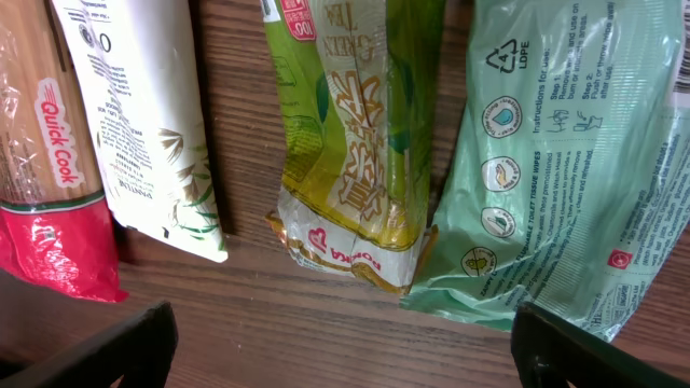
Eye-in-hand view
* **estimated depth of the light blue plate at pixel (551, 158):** not in frame
* **distance from camera to the pale green wipes pack at pixel (550, 162):** 106 millimeters
* **pixel (258, 360) z-depth:** 225 millimeters
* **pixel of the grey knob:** grey knob not found
* **distance from pixel (142, 175) to pixel (644, 208):** 180 millimeters
